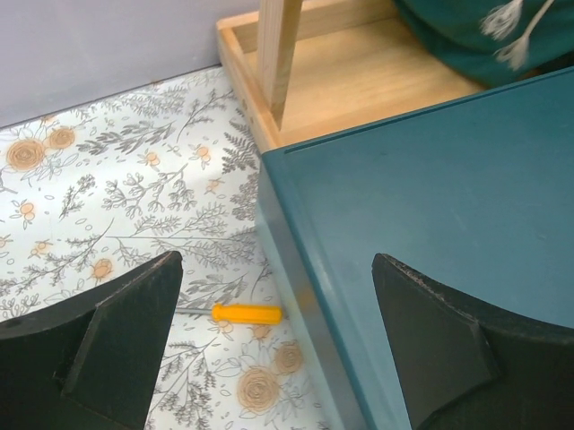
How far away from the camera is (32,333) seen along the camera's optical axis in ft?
0.206

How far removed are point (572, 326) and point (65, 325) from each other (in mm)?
276

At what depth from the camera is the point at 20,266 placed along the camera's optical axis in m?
0.348

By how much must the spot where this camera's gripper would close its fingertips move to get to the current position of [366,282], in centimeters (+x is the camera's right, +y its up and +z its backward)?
(5.4, -2.2, -6.6)

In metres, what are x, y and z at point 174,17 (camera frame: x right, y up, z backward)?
(-0.116, 0.220, -0.382)

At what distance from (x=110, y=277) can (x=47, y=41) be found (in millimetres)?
244

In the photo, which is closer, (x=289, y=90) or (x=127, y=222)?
(x=127, y=222)

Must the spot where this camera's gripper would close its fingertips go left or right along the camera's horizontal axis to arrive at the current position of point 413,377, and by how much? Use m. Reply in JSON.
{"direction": "right", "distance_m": 0.042}

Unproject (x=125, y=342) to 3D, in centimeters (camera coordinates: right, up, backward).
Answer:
(-4.3, -3.4, -9.6)

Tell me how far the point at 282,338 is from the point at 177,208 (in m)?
0.177

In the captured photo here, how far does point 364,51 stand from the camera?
47.1 cm

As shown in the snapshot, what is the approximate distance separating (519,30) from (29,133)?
1.801ft

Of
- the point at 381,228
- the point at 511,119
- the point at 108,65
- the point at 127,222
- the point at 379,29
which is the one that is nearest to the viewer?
the point at 381,228

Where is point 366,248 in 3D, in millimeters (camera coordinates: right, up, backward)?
(55, -19, -223)

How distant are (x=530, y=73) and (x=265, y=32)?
0.345m

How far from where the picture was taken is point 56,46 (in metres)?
0.354

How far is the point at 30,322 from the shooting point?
74mm

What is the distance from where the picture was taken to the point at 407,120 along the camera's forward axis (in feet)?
0.840

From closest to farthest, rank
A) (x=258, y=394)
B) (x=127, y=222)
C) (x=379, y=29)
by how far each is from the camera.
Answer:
1. (x=258, y=394)
2. (x=127, y=222)
3. (x=379, y=29)

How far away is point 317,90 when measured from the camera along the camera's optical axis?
444 millimetres

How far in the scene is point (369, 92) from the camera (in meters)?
0.451

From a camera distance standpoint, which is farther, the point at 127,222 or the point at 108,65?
the point at 108,65

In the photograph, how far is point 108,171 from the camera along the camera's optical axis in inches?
15.32

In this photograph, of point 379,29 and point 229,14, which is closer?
point 229,14

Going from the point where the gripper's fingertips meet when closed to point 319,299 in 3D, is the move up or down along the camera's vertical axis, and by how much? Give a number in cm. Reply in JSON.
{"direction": "down", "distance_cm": 3.1}

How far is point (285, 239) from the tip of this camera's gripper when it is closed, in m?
0.094

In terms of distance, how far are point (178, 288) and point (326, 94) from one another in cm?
36.4
